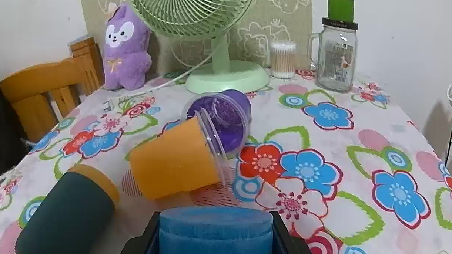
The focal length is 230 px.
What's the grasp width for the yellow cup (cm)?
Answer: 6.0 cm.
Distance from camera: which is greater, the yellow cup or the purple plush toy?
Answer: The purple plush toy.
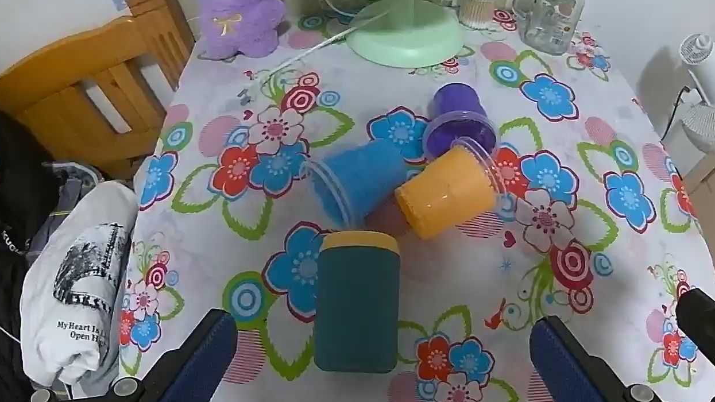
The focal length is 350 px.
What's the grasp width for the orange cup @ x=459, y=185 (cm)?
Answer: 6.2 cm.
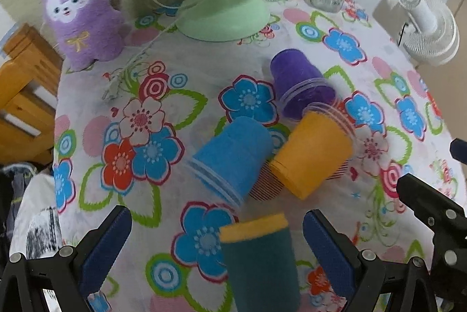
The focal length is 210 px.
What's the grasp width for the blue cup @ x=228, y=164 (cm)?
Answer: 5.8 cm.
